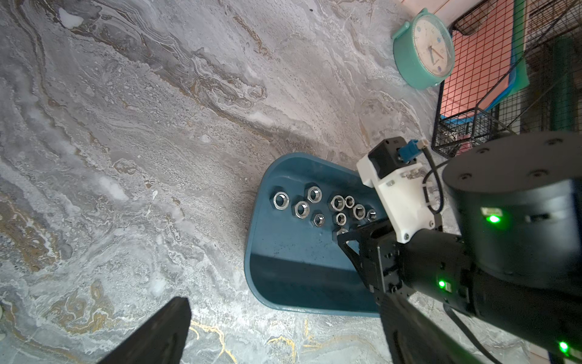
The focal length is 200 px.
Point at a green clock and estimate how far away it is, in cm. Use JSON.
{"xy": [423, 42], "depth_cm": 38.4}
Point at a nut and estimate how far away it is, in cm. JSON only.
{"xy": [282, 199], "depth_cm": 28.9}
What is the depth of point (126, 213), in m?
0.23
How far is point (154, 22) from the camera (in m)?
0.25
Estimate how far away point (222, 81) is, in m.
0.28
